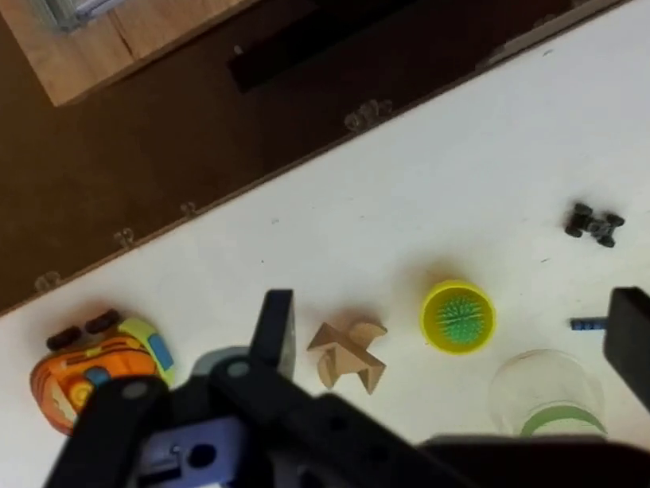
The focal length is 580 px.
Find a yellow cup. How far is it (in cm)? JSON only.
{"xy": [457, 318], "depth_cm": 44.9}
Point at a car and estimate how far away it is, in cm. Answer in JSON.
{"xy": [98, 367], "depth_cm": 46.7}
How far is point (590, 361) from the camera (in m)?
0.477
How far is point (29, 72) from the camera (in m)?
1.256
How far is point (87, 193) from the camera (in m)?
1.320
